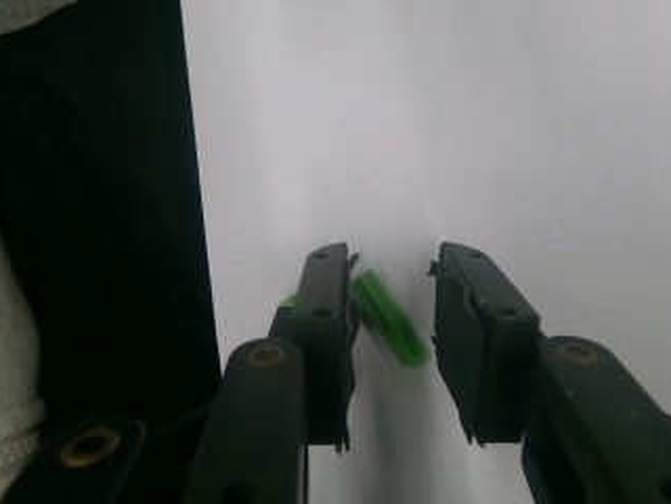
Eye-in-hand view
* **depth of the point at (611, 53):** 10.8 centimetres
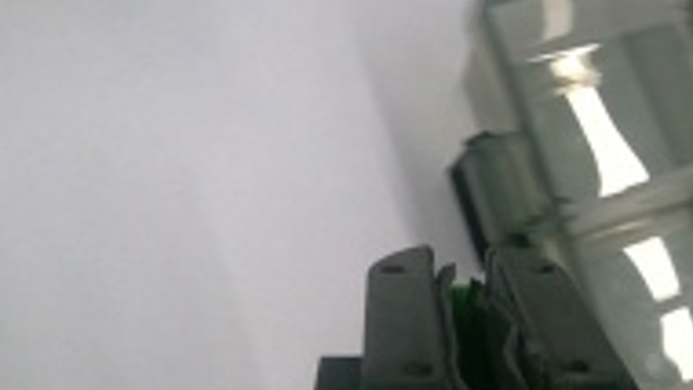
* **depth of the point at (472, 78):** 20.4 centimetres
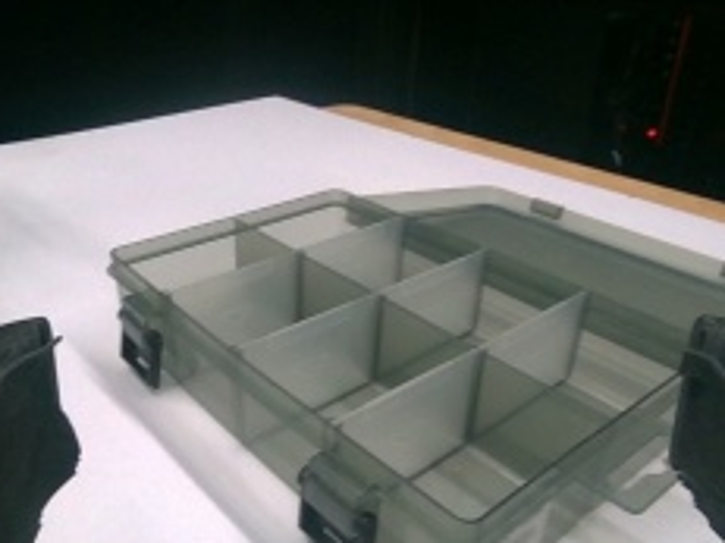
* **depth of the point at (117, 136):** 57.8 centimetres
